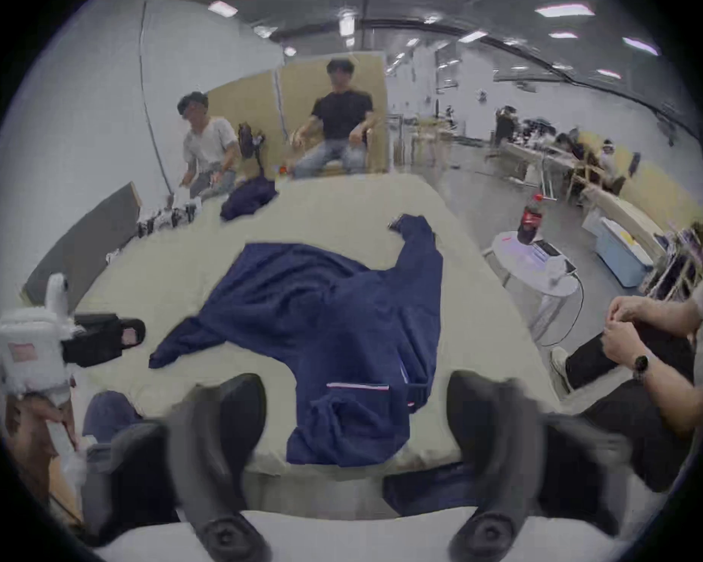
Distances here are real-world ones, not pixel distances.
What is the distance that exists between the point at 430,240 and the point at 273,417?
0.510 meters

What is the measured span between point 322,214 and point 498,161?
4.744 m

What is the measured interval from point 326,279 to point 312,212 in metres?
0.393

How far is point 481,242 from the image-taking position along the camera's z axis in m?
1.343

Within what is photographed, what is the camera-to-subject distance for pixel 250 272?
48.8 cm

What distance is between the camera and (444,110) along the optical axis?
16.822 ft

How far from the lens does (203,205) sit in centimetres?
108.0

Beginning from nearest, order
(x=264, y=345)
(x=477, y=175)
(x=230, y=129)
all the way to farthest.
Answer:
(x=264, y=345) → (x=230, y=129) → (x=477, y=175)

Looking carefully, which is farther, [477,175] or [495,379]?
[477,175]

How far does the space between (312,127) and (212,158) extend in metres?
0.845

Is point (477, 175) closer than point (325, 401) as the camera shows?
No

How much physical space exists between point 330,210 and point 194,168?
4.934 feet

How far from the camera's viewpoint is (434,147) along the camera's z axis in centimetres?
297.3

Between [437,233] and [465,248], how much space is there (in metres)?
0.095

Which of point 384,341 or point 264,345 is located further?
point 264,345

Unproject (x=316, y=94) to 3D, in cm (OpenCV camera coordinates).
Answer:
(-32.0, -168.3, 145.9)

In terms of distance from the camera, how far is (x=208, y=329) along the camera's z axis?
382 mm

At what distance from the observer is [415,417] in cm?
25.1

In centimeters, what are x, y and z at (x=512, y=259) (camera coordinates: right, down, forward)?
(44.5, -5.9, 48.8)

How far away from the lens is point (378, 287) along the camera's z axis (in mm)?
371

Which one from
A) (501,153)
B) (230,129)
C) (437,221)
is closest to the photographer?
(437,221)

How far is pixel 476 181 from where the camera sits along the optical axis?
2.351 m

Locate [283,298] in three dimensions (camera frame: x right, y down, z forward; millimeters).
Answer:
(-131, 33, 399)
